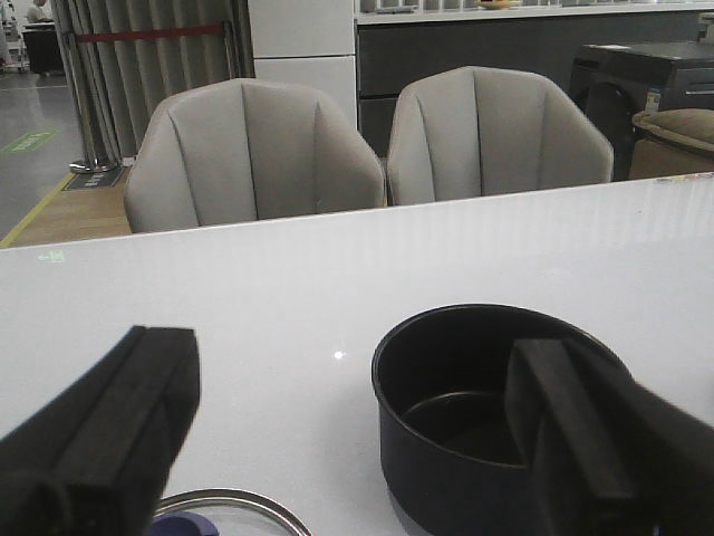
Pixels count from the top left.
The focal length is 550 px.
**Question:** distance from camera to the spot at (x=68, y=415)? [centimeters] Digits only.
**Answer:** 8.1

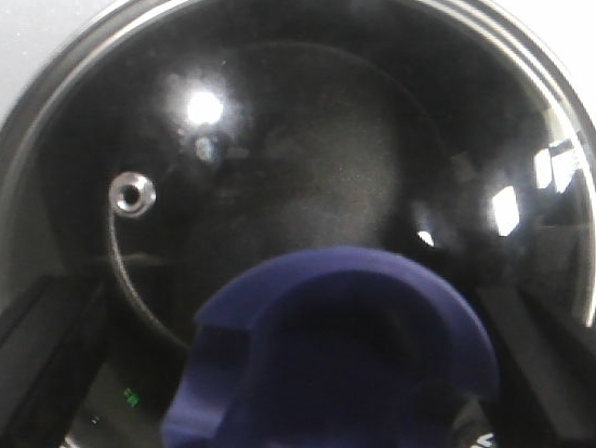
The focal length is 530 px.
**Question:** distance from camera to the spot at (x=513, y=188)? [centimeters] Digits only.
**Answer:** 17.2

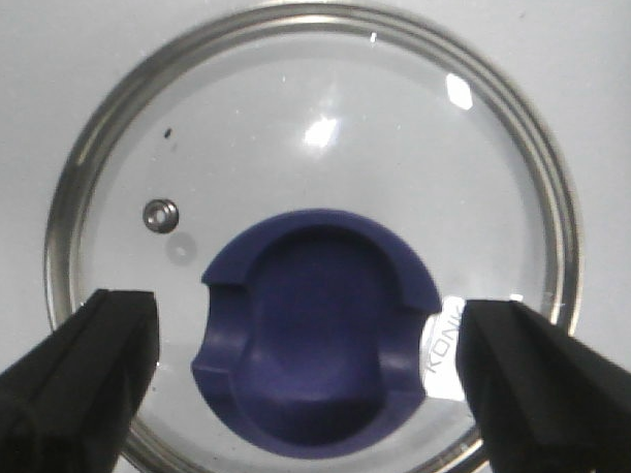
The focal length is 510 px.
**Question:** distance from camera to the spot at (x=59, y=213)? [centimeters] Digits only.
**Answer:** 15.9

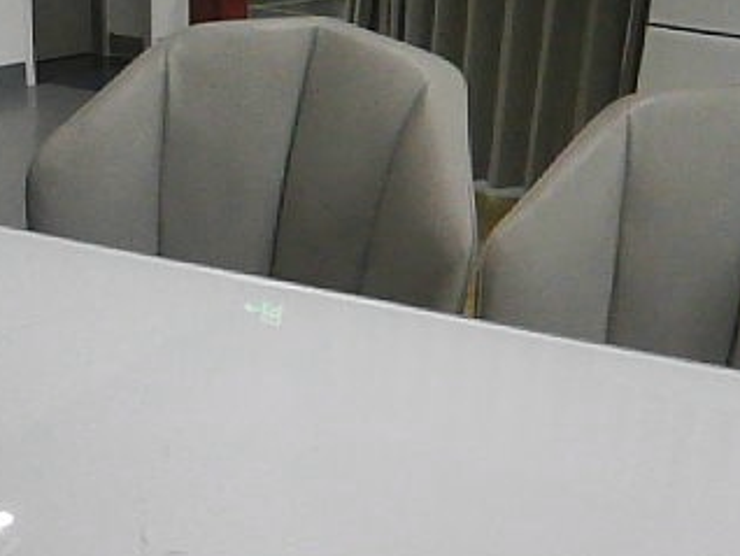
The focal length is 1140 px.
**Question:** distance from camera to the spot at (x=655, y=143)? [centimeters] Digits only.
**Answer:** 108.3

